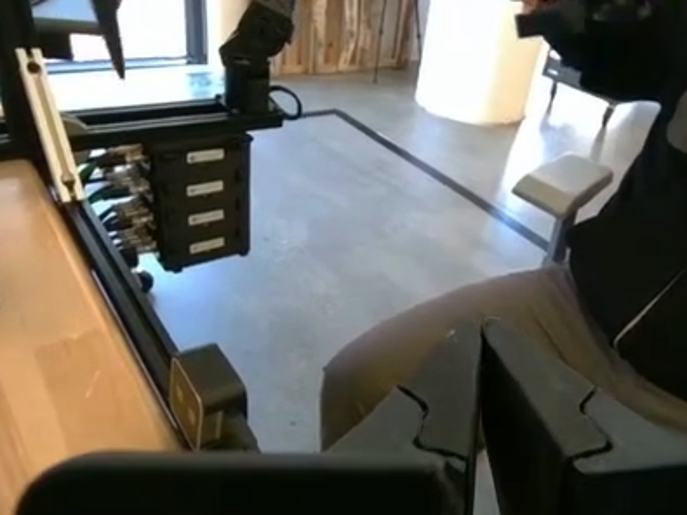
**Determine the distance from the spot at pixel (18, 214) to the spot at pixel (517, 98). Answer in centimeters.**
Approximately 320.7 centimeters.

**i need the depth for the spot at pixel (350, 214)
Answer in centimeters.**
Approximately 225.7 centimeters.

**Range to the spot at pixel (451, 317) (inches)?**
Approximately 30.0 inches.

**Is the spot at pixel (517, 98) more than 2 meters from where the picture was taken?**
Yes.

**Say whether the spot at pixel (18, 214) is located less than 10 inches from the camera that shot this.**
No.

